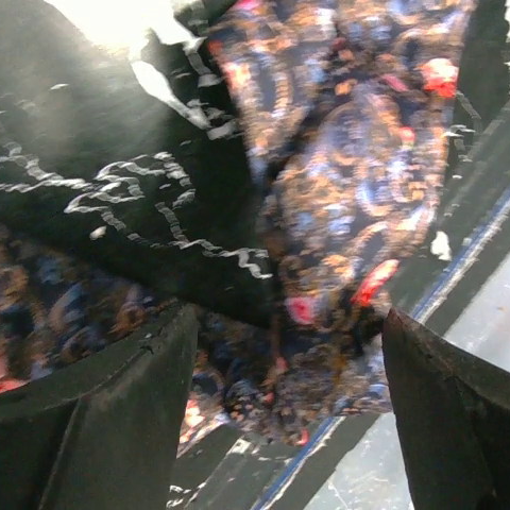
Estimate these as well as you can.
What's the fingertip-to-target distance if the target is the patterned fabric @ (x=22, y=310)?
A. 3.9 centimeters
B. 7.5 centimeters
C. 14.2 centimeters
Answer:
B
